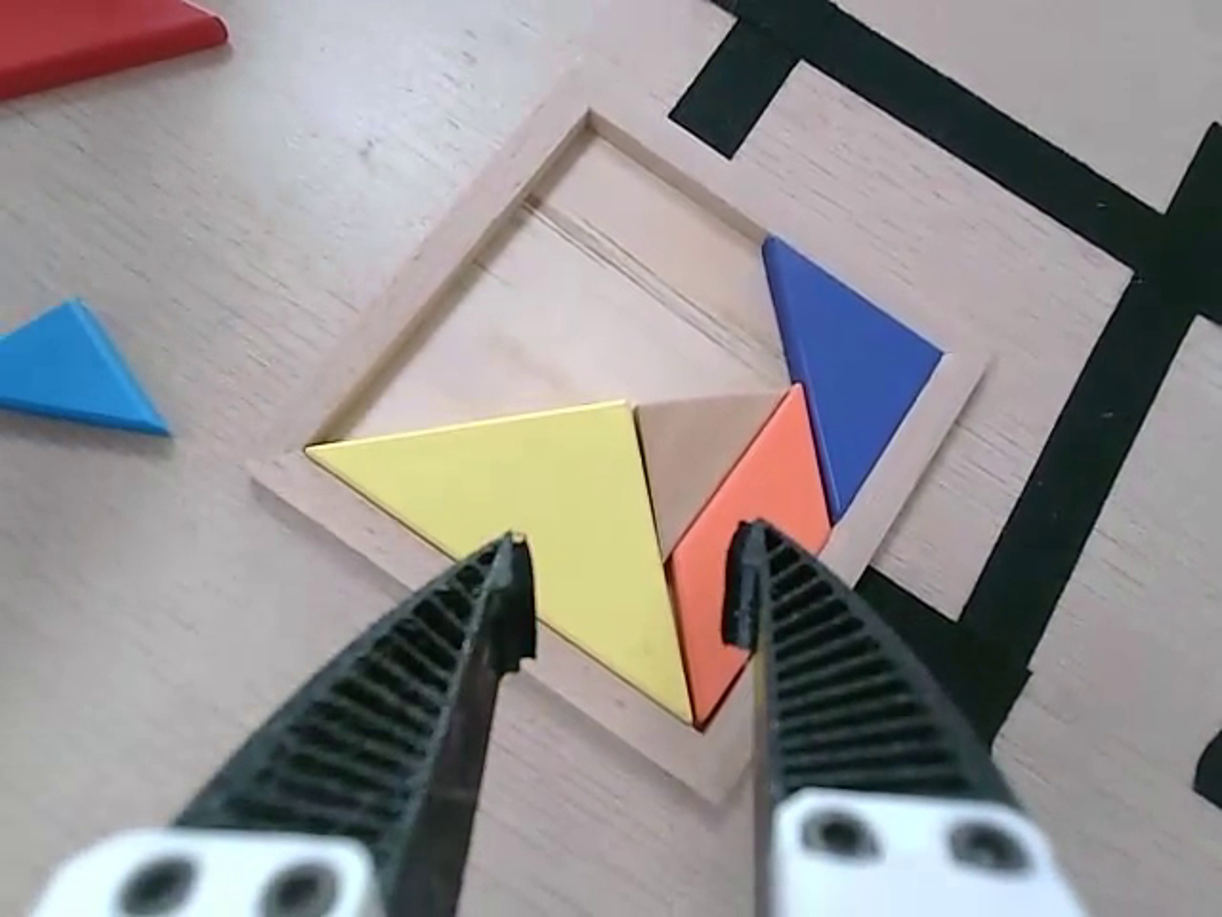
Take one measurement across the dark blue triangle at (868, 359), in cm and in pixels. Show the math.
Real span ≈ 3.3 cm
Endpoints: (794, 381), (928, 343)
Span in the image = √((928 - 794)² + (381 - 343)²) = 139 px
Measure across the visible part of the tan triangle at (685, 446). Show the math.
Real span ≈ 2.4 cm
Endpoints: (636, 410), (727, 477)
Span in the image = √((727 - 636)² + (477 - 410)²) = 113 px
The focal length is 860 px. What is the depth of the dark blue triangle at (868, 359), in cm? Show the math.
Distance = focal length × real span / span in the image = 860 × 3.3 / 139 = 20.4 cm
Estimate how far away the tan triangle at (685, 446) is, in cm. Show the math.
Distance = focal length × real span / span in the image = 860 × 2.4 / 113 = 18.3 cm
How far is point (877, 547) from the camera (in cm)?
18.8
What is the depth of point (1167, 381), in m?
0.213
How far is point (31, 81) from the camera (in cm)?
19.6
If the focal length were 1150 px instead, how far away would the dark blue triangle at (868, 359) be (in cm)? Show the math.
Distance = focal length × real span / span in the image = 1150 × 3.3 / 139 = 27.3 cm
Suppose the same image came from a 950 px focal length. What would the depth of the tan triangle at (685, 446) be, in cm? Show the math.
Distance = focal length × real span / span in the image = 950 × 2.4 / 113 = 20.2 cm
